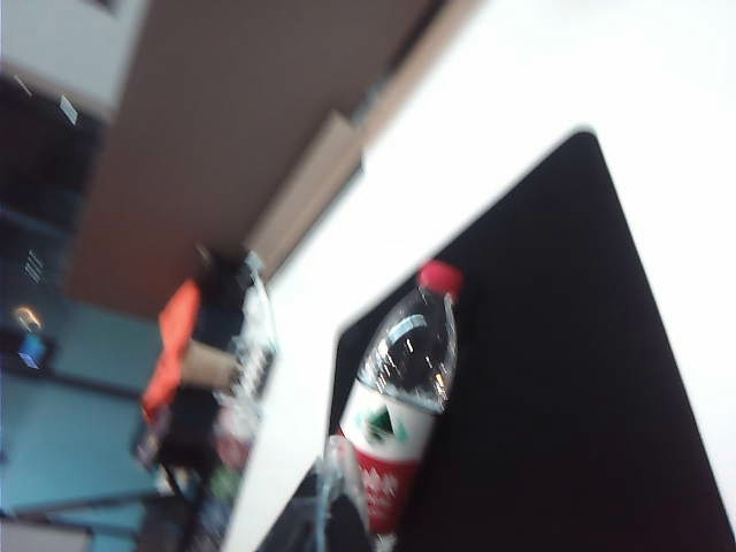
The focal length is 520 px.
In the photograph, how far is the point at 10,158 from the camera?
12.913 ft

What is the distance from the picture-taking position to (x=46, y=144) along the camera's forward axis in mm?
4046

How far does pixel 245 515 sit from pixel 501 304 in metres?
0.471

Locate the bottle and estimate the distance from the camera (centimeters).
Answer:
[403, 403], 35.2 centimeters

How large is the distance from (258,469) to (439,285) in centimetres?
42.9

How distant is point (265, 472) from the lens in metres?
0.646

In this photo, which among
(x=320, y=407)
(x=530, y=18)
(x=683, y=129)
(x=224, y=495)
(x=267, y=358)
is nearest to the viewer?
(x=683, y=129)

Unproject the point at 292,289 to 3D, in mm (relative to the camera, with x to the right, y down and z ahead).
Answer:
(-129, 23, 819)

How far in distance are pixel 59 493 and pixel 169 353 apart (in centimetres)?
346.0

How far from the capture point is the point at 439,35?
0.659m

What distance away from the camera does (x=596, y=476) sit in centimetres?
26.0

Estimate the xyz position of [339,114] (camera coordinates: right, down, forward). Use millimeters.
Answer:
(-52, -240, 787)

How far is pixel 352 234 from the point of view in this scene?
2.228 ft

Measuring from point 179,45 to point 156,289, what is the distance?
0.607 metres

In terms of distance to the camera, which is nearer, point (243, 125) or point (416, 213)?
point (416, 213)

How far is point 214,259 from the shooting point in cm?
101.2

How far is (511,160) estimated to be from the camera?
42.5 centimetres

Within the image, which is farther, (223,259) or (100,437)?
(100,437)
